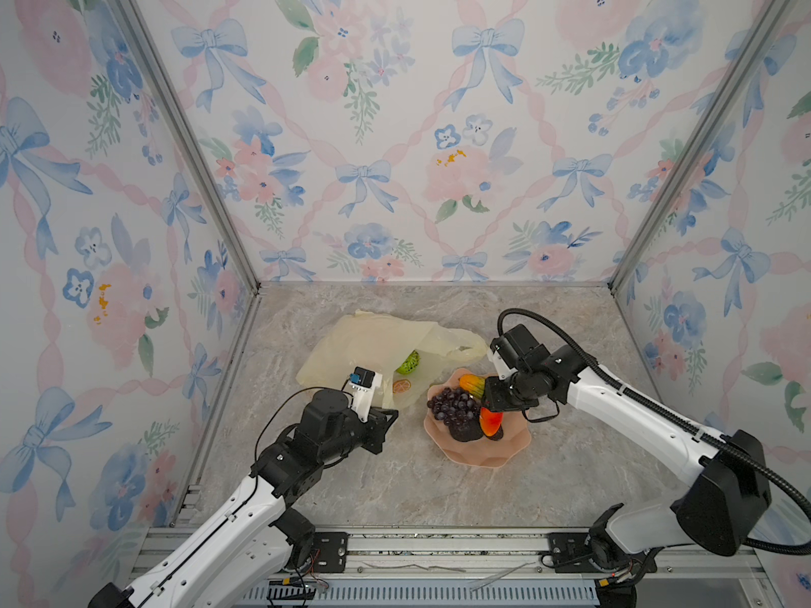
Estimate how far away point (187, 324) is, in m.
0.91
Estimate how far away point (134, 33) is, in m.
0.72
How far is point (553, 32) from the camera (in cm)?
77.3
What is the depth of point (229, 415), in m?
0.96
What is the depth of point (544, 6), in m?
0.74
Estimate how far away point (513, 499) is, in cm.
82.6
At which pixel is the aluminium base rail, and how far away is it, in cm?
(520, 567), 74.4 cm
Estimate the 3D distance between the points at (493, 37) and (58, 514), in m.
1.15
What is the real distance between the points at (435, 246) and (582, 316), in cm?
50.4
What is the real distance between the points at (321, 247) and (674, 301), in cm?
101.2
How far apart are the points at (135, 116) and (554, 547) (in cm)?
120.2
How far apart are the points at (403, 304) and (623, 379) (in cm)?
65.8
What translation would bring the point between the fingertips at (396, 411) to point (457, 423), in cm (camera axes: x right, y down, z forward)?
13.6, 4.9, 9.8
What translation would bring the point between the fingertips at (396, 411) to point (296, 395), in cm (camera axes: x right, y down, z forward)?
-16.4, -5.6, -12.5
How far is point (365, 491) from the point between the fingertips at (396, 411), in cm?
21.7
